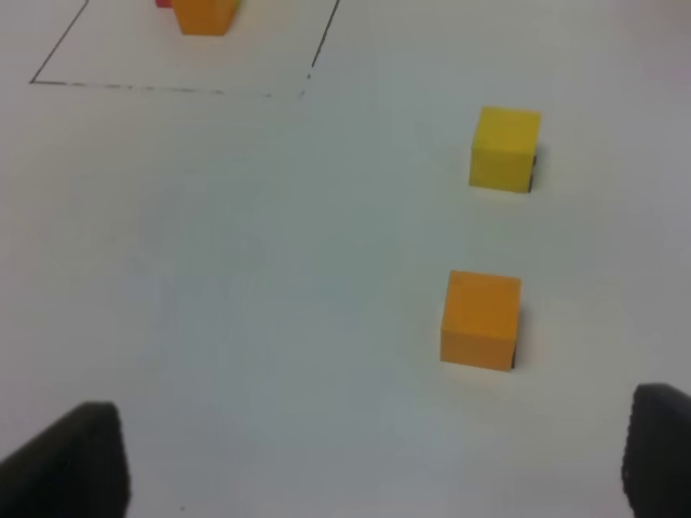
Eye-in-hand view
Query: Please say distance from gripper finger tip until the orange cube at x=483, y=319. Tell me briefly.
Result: About 9.2 inches from the orange cube at x=483, y=319.
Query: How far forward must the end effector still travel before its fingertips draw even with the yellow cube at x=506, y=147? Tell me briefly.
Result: Approximately 12.5 inches.
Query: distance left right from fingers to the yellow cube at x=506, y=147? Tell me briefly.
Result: From here, 4.0 inches to the right.
